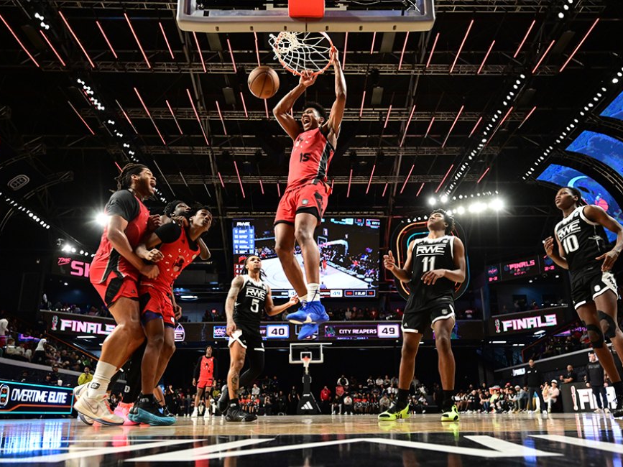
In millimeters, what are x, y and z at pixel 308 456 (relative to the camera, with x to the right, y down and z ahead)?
(-8, 644, 1476)

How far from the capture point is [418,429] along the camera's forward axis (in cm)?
279

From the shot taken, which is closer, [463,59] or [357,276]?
[463,59]

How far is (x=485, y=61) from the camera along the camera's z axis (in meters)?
13.1

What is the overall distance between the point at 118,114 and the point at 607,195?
625 inches

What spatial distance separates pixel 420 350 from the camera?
987 inches

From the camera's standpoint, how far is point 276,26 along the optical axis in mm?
3570

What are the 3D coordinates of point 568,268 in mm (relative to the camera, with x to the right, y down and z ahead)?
(2376, 322, 4724)

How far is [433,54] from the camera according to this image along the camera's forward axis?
13.6 meters

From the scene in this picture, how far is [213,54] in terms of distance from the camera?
13358mm

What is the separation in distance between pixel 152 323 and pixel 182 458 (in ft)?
8.49

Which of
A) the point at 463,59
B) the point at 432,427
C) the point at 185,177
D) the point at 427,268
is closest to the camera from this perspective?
the point at 432,427

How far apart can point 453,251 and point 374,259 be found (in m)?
16.4

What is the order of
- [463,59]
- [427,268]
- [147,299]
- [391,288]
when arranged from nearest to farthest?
[147,299], [427,268], [463,59], [391,288]

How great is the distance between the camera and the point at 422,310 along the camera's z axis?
15.3 feet

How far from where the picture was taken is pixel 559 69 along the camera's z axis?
1294cm

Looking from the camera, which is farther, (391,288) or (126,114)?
(391,288)

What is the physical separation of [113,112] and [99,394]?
11.8 meters

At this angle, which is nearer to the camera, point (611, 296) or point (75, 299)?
point (611, 296)

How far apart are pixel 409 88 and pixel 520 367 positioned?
13.4 meters

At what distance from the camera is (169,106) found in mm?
14536

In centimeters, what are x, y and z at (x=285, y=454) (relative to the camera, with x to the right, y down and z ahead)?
(-8, 67, 155)

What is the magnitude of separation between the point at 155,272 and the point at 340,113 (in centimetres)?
195
